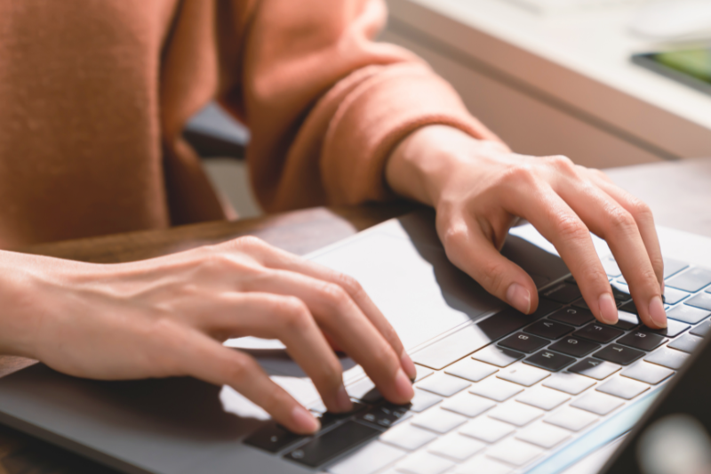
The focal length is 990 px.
Operator: Okay, and how long is the keyboard key at (332, 444) in cm?
Robot: 4.1
